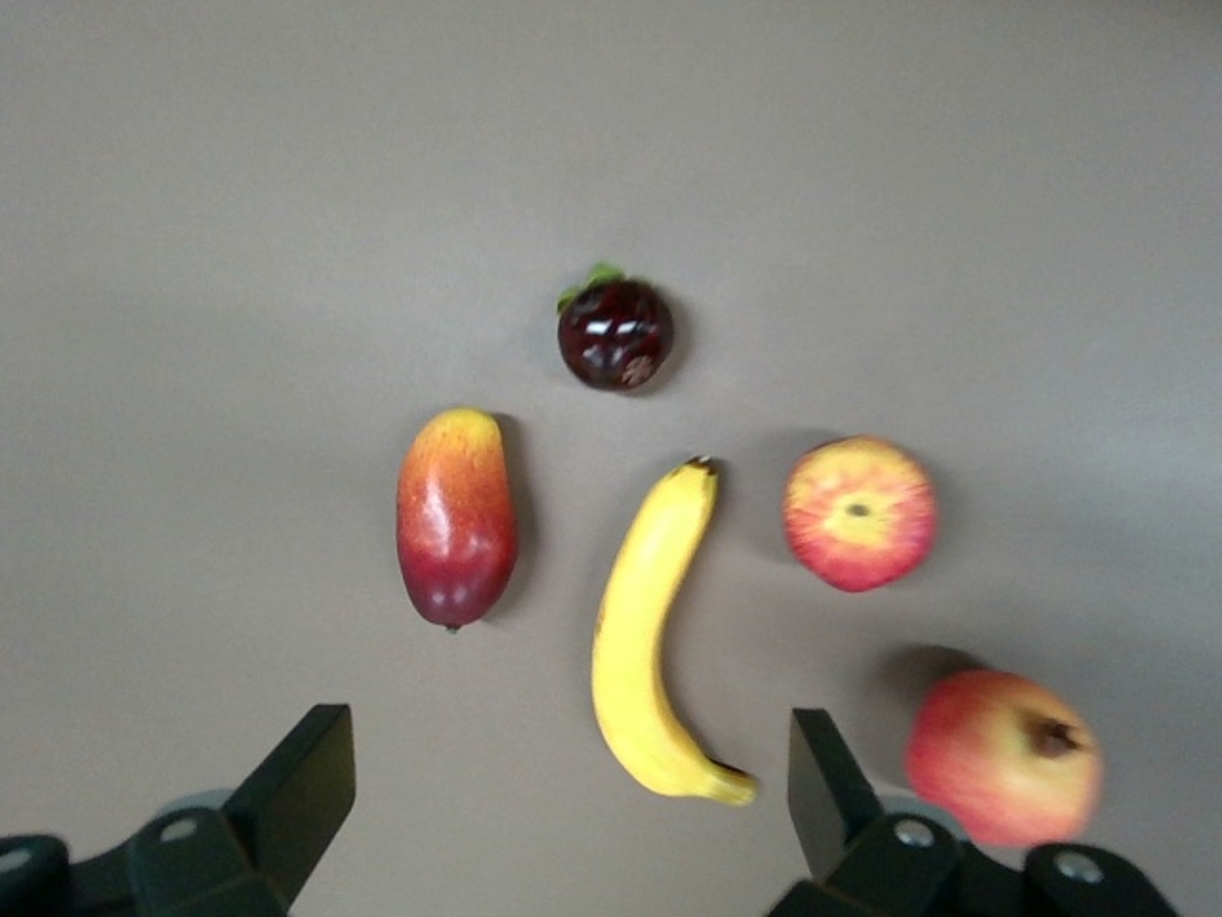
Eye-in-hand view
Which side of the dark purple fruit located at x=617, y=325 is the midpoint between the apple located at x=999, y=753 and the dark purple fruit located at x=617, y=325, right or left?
right

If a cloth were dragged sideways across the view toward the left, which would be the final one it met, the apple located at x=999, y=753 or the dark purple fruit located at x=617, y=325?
the dark purple fruit

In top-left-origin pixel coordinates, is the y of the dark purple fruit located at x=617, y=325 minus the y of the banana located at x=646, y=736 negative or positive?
negative

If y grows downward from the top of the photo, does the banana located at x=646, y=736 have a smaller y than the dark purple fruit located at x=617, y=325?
no

